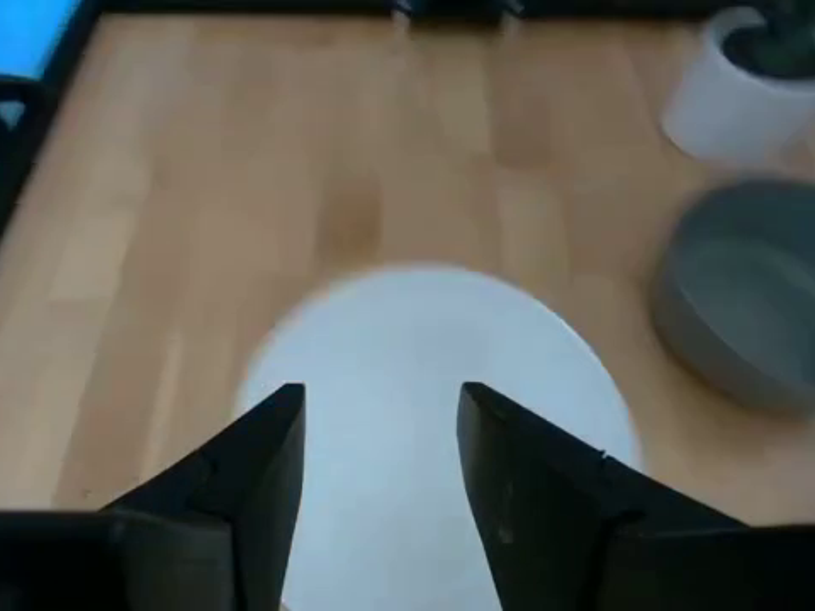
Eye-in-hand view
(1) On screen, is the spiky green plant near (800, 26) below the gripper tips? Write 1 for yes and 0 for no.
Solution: 0
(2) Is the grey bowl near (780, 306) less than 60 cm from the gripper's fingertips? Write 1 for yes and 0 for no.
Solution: 1
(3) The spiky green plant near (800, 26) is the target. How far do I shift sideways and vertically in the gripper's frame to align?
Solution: right: 29.6 cm and up: 11.0 cm
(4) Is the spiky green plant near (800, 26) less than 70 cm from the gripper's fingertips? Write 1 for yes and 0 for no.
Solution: 1
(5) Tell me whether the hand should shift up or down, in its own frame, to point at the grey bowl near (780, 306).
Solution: down
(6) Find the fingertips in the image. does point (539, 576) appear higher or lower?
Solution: lower
